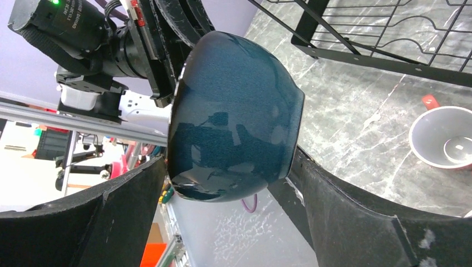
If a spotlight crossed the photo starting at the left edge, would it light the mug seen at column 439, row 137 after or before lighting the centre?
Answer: after
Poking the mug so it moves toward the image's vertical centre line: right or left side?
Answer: right
